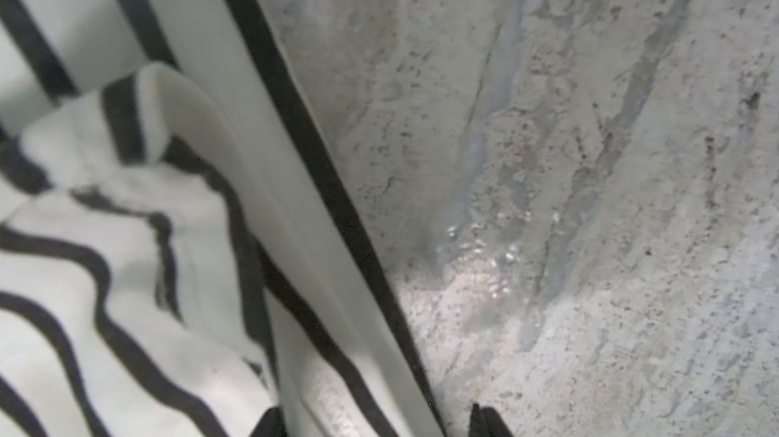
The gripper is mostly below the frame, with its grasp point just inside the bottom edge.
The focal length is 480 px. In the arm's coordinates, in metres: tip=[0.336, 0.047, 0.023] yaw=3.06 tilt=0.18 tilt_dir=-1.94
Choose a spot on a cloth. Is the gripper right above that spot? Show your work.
Cloth: at (18, 263)
Spot straight below the gripper: (368, 390)
Gap right in the image: about -0.064 m
Gap up in the image: about 0.033 m
Image right, in the arm's axes = (cos(yaw), sin(yaw)) = (cos(3.06), sin(3.06)) = (-0.997, 0.082)
Image up, in the arm's axes = (-sin(yaw), cos(yaw)) = (-0.082, -0.997)
Move = gap right * image right + gap up * image up = -0.064 * (-0.997, 0.082) + 0.033 * (-0.082, -0.997) = (0.061, -0.038) m
Target = tip + move = (0.336, 0.047) + (0.061, -0.038) = (0.397, 0.009) m
Distance to move = sqrt(0.061^2 + (-0.038)^2) = 0.072 m
Lined up (within 0.02 m)? 0.072 >= 0.02, so no
